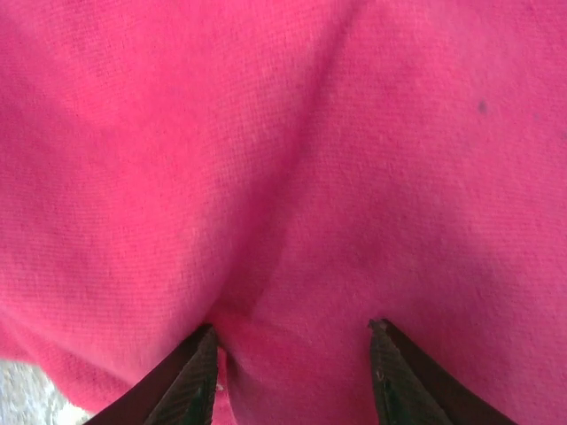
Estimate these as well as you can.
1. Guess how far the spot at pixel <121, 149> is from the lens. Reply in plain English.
Roughly 3.9 inches.
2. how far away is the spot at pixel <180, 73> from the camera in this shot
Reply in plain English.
That's 3.6 inches.
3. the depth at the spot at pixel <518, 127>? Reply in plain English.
That's 3.3 inches.
